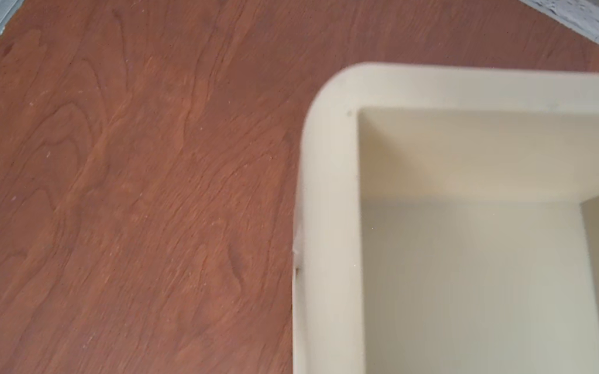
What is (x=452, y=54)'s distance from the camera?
399 millimetres

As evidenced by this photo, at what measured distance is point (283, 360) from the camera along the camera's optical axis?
326 millimetres

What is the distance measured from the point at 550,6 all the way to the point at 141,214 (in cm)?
46.9

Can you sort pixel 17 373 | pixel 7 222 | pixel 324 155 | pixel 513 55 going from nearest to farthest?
pixel 324 155
pixel 17 373
pixel 7 222
pixel 513 55

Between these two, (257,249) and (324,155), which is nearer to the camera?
(324,155)

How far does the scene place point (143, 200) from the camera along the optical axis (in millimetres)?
357

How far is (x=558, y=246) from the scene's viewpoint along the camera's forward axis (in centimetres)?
16.1

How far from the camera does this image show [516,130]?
9.4 centimetres

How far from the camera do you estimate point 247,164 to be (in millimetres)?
366

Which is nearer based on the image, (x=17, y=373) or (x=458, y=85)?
(x=458, y=85)

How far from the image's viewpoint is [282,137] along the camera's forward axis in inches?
14.67

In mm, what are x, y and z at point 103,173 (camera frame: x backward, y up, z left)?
(-363, 9, 167)

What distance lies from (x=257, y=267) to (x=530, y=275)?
0.231 m

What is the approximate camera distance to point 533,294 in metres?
0.157

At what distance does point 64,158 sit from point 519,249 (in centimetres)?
36.2

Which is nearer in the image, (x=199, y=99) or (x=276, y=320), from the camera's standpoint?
(x=276, y=320)

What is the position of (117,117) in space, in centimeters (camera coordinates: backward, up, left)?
(-37.5, 5.6, 15.9)

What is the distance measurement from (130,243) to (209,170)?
0.287 feet

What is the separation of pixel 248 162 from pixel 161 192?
3.09 inches

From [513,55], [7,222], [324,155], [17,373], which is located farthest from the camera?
[513,55]

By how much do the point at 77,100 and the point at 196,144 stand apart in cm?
11.0

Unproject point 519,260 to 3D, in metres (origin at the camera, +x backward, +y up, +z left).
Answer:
(-0.160, -0.030, -0.095)

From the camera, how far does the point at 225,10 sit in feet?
1.327
